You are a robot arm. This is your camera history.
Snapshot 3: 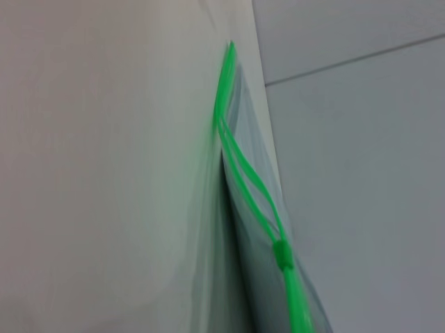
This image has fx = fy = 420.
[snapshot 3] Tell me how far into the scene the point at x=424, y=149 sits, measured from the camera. That's 54.4 cm.
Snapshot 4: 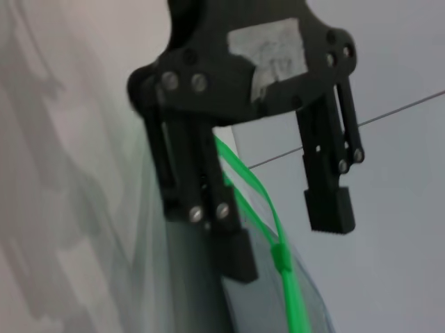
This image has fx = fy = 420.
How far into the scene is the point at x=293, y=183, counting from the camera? It's 55.5 cm away.
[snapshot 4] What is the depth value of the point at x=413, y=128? It's 51.2 cm away.
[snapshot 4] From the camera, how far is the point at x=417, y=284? Approximately 49.7 cm.
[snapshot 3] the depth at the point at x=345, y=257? Close to 57.6 cm.
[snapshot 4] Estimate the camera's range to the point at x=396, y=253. I'd say 51.0 cm.
